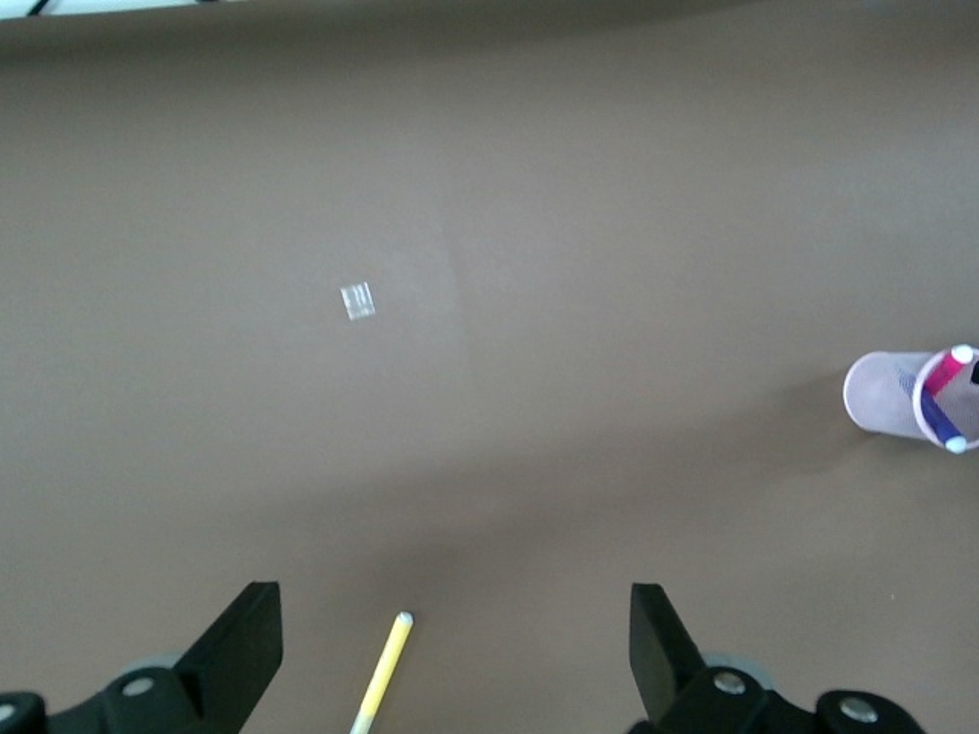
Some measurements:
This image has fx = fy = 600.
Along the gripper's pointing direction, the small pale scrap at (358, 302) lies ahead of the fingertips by 391 mm.
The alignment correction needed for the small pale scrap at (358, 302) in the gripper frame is 115 mm left and 94 mm up.
